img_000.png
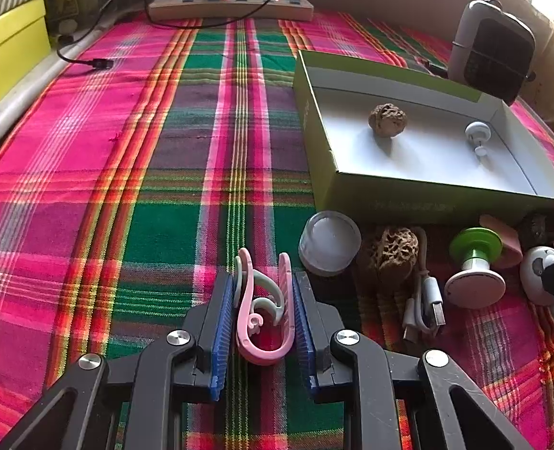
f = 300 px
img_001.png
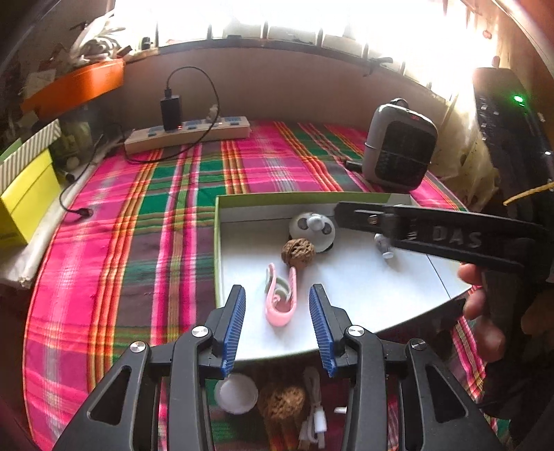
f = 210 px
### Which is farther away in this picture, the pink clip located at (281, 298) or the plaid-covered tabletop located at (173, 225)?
the plaid-covered tabletop

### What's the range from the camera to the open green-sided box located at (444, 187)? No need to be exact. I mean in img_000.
0.14 meters

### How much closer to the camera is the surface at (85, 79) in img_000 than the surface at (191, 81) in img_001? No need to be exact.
0.17 meters

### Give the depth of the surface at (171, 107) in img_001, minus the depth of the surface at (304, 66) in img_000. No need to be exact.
0.12 meters

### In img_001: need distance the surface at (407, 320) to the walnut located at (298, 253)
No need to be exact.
0.10 meters

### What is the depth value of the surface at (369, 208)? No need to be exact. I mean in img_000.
0.15 meters

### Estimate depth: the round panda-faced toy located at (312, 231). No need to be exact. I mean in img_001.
0.20 meters

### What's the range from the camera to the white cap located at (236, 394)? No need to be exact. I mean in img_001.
0.10 meters

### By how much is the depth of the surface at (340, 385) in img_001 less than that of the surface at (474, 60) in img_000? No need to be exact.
0.14 meters

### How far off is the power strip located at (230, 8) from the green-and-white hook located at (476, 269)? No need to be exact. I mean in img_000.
0.44 meters

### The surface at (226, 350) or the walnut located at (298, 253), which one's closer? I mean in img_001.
the surface at (226, 350)

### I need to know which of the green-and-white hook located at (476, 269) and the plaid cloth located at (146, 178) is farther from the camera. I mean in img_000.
the plaid cloth

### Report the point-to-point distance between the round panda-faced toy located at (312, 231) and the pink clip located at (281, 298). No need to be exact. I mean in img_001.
0.07 meters

